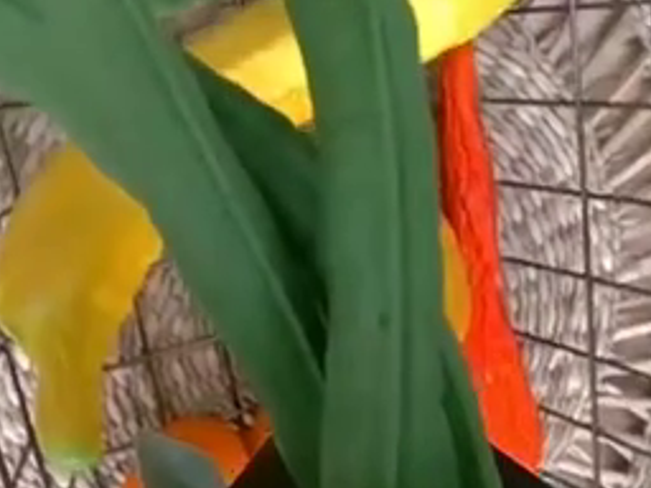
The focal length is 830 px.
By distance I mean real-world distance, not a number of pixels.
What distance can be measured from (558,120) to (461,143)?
51 millimetres

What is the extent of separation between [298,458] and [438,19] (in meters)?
0.160

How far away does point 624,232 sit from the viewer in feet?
1.068

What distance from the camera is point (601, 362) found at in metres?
0.329

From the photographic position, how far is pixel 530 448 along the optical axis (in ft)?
0.927

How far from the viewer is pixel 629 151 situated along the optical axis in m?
0.317

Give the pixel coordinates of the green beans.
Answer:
[349, 354]

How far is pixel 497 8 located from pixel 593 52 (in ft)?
0.288

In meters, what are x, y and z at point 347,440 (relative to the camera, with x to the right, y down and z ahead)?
(0.002, 0.017, 0.071)

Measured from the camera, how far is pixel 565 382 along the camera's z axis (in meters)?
0.334

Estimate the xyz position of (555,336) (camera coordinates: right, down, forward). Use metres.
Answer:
(0.090, 0.036, 0.326)

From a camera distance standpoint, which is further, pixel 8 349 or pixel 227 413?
pixel 227 413

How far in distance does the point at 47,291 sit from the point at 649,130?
23.3 centimetres

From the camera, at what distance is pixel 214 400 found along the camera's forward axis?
281 millimetres

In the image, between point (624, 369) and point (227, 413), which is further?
point (624, 369)

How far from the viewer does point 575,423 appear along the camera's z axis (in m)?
0.339

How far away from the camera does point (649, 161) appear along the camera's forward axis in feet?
1.055
